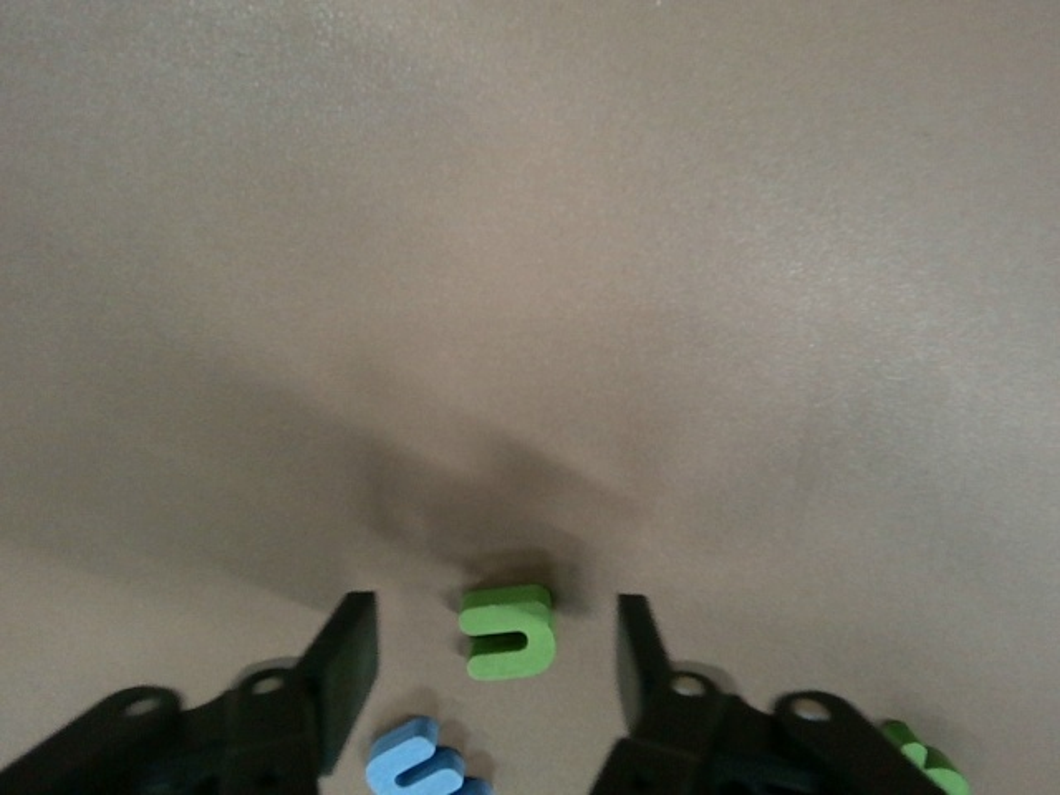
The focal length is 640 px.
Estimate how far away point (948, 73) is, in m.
0.13
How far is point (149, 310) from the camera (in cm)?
14.6
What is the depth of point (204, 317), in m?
0.15
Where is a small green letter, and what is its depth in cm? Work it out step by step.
Position in the image: (505, 630)
Edge pixels: (504, 587), (513, 678)
Size in pixels = sqrt((513 - 504)^2 + (678 - 587)^2) = 91 px
Physical size ≈ 2.5 cm
Depth = focal length * physical size / size in pixels = 640 * 2.5 / 91 = 17.6 cm
